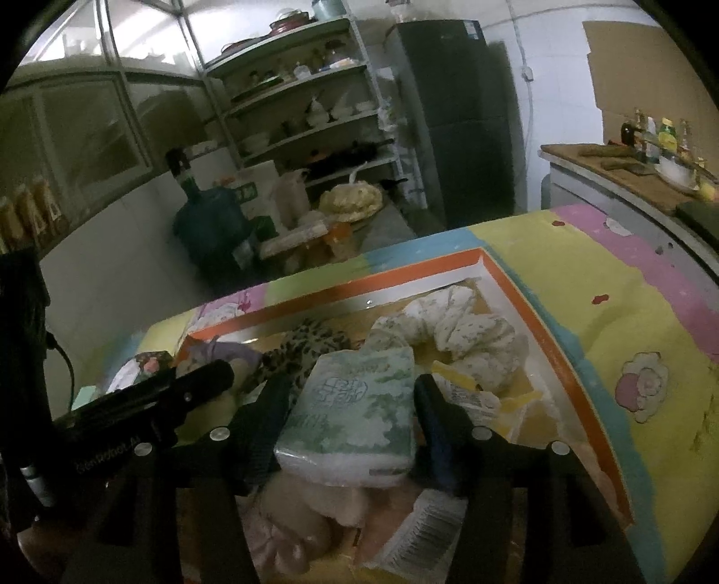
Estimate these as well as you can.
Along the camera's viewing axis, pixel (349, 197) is 42 in out.
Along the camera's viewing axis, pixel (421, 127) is 58 in out.
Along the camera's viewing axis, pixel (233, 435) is 3 in out.
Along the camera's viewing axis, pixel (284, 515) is 4 in out.
